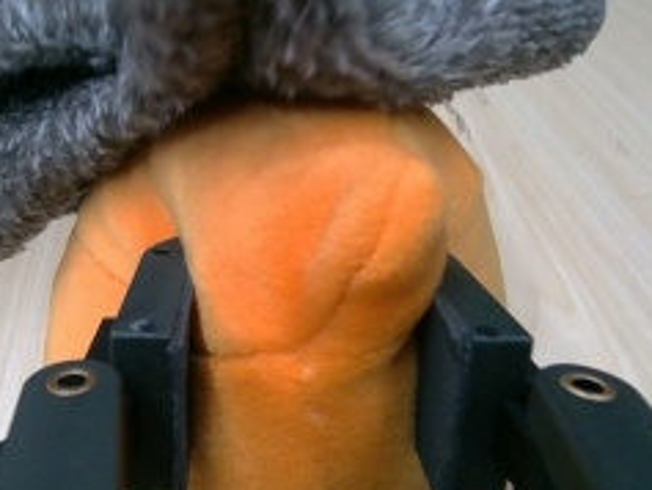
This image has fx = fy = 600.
Question: Can you see whether the toy at pixel (x=312, y=268) or the point at (x=537, y=290) is farther from the camera?
Answer: The point at (x=537, y=290)

Question: Can you see whether the point at (x=518, y=417) or the point at (x=15, y=331) is farther from the camera?
Answer: The point at (x=15, y=331)

Question: What depth would a depth sensor at the camera report for the cloth at pixel (x=243, y=20)?
Answer: 3.4 inches

Question: Quick one: depth of the point at (x=298, y=436)?
Answer: 3.2 inches

Question: Give me the depth of the point at (x=375, y=461).
Answer: 3.4 inches

